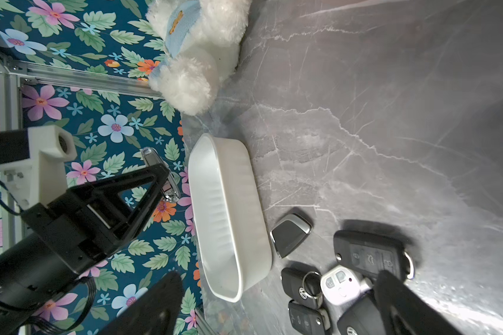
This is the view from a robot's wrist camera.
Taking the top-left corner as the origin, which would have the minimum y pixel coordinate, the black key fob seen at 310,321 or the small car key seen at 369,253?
the small car key
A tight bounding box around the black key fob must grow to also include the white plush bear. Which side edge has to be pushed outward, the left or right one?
left
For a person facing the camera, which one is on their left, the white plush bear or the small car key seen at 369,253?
the small car key
